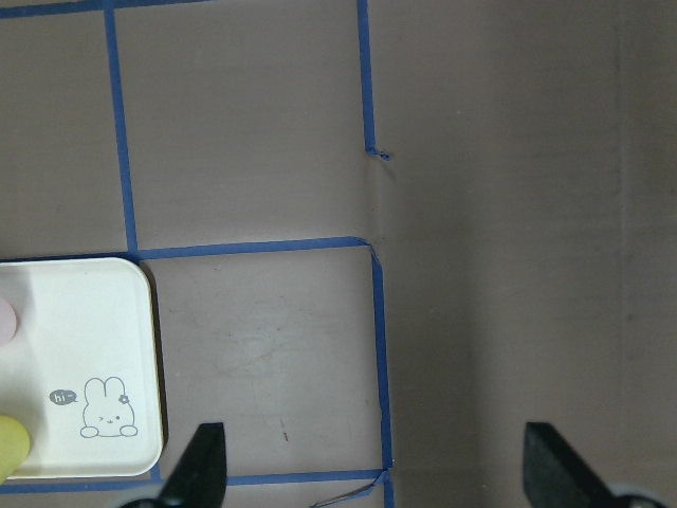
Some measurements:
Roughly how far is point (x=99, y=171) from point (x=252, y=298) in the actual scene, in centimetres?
Looks like 19.3cm.
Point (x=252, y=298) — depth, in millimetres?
It's 488mm away.
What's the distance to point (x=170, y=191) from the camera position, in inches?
Looks like 18.9in.
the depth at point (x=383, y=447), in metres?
Roughly 0.499m from the viewpoint.
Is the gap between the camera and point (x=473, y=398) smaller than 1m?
yes
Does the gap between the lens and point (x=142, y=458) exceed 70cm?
no
